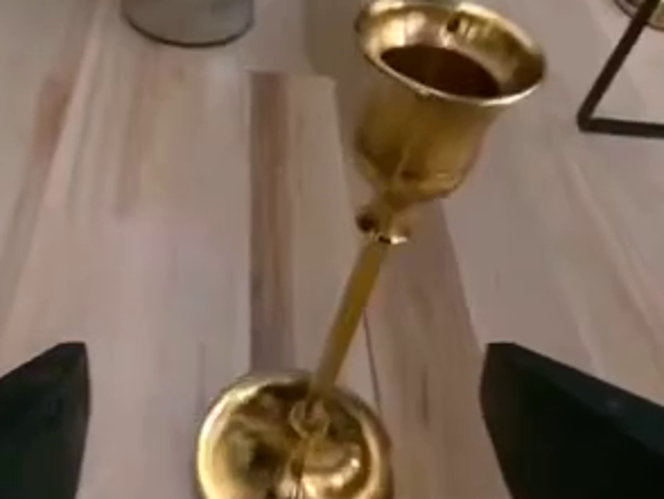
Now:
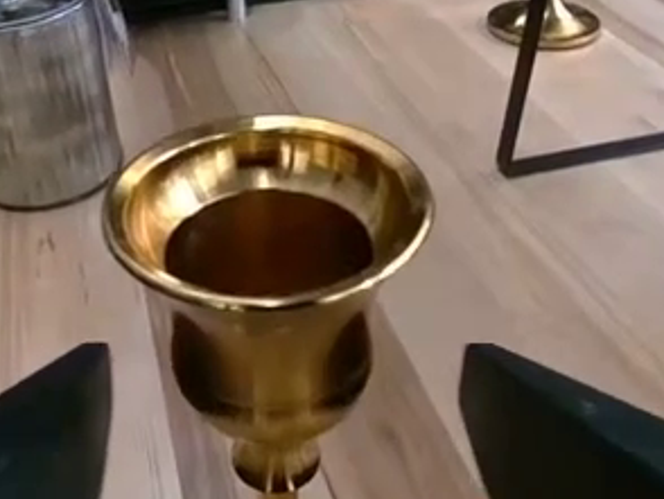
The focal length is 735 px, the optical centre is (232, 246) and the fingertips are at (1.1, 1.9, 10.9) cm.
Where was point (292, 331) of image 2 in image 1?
[441, 117]
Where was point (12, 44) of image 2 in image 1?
out of view
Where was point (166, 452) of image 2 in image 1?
[242, 258]
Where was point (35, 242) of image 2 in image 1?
[166, 71]
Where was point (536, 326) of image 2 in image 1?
[563, 249]
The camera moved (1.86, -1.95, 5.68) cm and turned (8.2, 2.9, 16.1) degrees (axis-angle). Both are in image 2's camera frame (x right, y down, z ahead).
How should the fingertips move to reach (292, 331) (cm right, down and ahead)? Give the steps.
Same point in image 1: (441, 117)
Lens distortion: small
Without the rotation = (441, 117) rotated by (-8.2, -2.9, -16.1) degrees = (370, 177)
Disparity in y = 177 − 331 = -154 px
Pixels from centre = 177 − 246 = -69 px
Depth = (focal length × move down − pixels from centre × move ahead) / disparity = (735 × (-1.95) − (-69) × 5.68) / (-154) = (-1433.25 − (-391.92)) / (-154) = -1041.33 / (-154) = 6.8 cm
Right of the camera = (x − centre x) × depth / focal length = (292 − 232) × 6.8 / 735 = 0.6 cm
Down from the camera = (y − centre y) × depth / focal length = (331 − 246) × 6.8 / 735 = 0.8 cm
From the fingertips = (right, down, depth) − fingertips = (0.6, 0.8, 6.8) − (1.1, 1.9, 10.9) = (-0.5, -1.1, -4.1) cm
Would the fingertips close on that exact spot? no
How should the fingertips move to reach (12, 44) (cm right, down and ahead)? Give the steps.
Same point in image 1: out of view, so can't triangulate
Estimated depth ≈ 30.7 cm
Right of the camera = (x − centre x) × depth / focal length = (12 − 232) × 30.7 / 735 = -9.2 cm
Down from the camera = (y − centre y) × depth / focal length = (44 − 246) × 30.7 / 735 = -8.4 cm
From the fingertips = (right, down, depth) − fingertips = (-9.2, -8.4, 30.7) − (1.1, 1.9, 10.9) = (-10.3, -10.3, 19.8) cm
Would the fingertips close on that exact spot? no
